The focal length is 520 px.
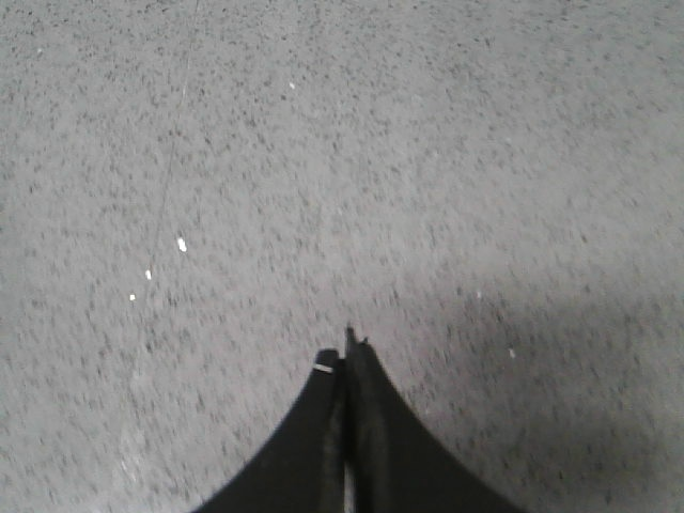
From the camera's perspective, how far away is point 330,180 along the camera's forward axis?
0.925ft

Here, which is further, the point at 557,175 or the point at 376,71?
the point at 376,71

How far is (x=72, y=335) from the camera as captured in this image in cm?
26.0

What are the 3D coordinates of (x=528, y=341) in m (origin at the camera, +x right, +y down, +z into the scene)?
(0.087, 0.045, 0.244)

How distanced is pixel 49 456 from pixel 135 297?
0.079m

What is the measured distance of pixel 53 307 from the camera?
265 mm

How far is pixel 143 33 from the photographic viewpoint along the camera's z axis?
0.327m

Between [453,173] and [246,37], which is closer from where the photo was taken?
[453,173]

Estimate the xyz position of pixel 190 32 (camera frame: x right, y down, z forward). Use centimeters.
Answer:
(-9.1, -13.0, 32.5)

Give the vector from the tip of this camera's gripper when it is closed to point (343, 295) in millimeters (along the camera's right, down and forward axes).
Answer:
(-1, -7, 141)

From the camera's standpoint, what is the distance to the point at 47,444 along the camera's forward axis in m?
0.241

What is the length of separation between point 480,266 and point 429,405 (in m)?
0.071

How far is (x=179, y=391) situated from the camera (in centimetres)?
24.6

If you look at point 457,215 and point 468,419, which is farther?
point 457,215

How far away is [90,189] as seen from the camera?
28.9 cm

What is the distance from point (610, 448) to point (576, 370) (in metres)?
0.034

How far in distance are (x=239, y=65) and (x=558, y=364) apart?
0.778 ft

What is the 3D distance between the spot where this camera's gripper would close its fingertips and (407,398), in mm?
130

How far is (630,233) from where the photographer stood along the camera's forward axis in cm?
26.0

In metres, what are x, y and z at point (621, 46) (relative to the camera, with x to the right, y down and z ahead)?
(0.160, -0.112, 0.300)

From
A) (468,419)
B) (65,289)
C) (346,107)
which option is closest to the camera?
(468,419)

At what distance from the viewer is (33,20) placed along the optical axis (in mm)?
338

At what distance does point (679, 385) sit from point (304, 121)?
22.3cm

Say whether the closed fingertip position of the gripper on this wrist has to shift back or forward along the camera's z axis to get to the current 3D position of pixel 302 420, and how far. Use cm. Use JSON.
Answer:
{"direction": "back", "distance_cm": 3.3}

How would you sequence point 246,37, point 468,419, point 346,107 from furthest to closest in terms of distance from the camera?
point 246,37 → point 346,107 → point 468,419

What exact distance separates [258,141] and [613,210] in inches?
7.44

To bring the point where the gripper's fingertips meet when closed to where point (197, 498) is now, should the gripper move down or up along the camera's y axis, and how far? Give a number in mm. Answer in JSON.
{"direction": "down", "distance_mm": 77}
